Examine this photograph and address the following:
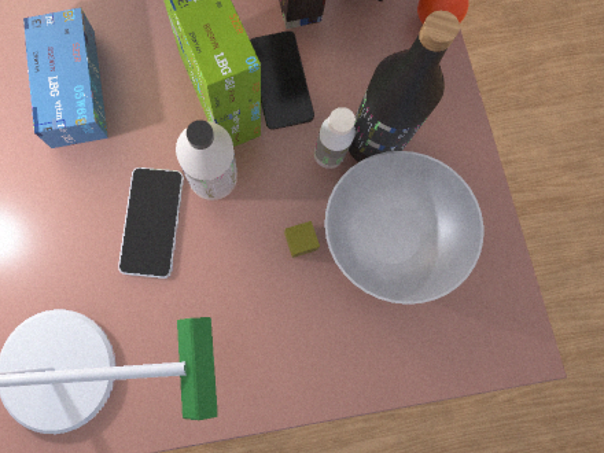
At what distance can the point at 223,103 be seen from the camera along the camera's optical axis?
2.063 feet

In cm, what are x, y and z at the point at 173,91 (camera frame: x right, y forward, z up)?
(-18.6, 79.4, 19.7)

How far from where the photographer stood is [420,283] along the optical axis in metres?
0.740

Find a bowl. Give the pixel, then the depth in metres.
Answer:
(404, 227), 0.777 metres

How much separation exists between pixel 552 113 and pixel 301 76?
1180 millimetres

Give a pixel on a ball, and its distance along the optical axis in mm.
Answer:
(444, 0), 777 mm

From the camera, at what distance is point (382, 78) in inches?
23.61

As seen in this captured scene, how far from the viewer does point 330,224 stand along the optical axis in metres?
0.721

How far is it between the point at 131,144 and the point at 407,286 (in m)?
0.421

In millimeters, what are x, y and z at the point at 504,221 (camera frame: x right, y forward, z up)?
(265, 792, 8)

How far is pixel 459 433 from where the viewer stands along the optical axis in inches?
60.88

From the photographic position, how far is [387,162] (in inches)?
29.18

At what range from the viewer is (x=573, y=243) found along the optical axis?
1.664 metres

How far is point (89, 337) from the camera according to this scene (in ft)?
2.313

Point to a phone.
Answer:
(282,81)

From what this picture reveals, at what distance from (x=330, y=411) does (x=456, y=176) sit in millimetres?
333

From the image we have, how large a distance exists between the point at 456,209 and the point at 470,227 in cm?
3.0
